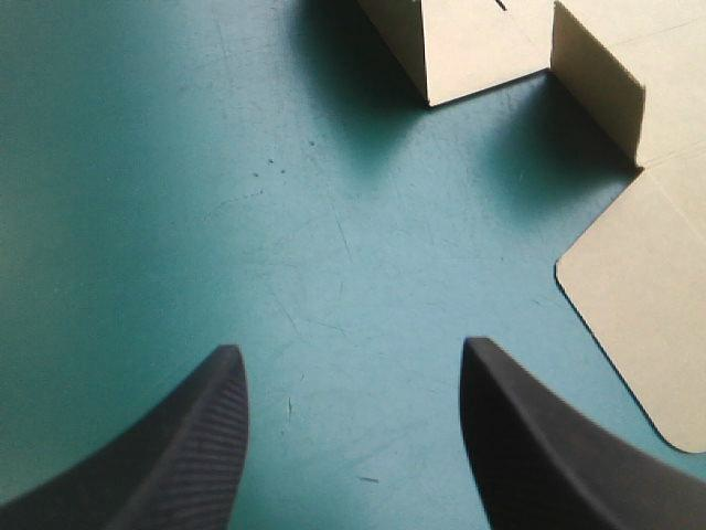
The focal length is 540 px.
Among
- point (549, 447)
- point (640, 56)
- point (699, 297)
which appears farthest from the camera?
point (640, 56)

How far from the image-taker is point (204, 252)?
1.007 ft

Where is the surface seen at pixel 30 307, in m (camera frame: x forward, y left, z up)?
(0.284, 0.164, -0.036)

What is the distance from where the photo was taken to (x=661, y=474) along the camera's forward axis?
0.223 feet

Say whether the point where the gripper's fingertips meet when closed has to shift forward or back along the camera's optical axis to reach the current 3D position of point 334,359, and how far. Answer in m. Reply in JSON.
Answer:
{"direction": "forward", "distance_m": 0.168}

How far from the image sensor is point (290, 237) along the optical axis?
1.039 ft

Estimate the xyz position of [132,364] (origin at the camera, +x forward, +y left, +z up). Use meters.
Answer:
(0.276, 0.108, -0.064)

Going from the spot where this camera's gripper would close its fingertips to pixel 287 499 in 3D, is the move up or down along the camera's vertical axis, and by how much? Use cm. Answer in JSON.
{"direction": "down", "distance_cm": 9.1}

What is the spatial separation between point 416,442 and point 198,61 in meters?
0.275

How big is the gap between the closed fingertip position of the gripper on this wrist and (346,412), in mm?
167

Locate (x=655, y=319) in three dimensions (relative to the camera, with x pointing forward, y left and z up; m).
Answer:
(0.317, -0.176, -0.047)

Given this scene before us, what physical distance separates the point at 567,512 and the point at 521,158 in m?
0.318

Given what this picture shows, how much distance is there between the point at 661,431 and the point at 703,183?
0.170m

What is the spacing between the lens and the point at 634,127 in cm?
32.9

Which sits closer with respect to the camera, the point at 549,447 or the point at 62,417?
the point at 549,447

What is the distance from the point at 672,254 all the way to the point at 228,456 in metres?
0.323

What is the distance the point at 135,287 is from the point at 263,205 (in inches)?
3.30

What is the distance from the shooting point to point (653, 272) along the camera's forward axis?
0.330 meters

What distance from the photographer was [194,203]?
320 millimetres

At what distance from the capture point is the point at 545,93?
388 mm

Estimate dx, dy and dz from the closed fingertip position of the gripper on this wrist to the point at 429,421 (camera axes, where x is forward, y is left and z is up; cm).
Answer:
(16.0, -4.0, -6.2)

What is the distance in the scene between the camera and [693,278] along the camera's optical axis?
331 millimetres

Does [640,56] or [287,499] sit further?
[640,56]

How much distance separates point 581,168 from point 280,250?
20.5 centimetres

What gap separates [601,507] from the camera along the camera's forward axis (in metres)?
0.060

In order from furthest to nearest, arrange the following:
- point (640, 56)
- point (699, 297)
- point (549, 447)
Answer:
point (640, 56) → point (699, 297) → point (549, 447)
